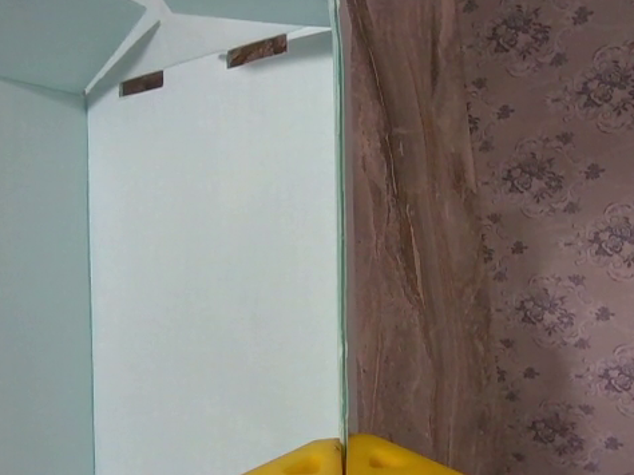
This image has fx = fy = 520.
**Compute the depth of the desk at [395, 213] in camera coordinates.**
32.7 centimeters

**Give the 3D distance separating the desk at [395, 213] and the paper box at [214, 281].**
18.4 centimeters

**Identify whichever of point [526, 256] and point [244, 293] lies farther from the camera.**
point [526, 256]

**Find the distance between the paper box at [214, 281] and the camera.**
16.4 centimeters

**How much distance separates the camera from point [301, 225]?**
15.1 centimeters

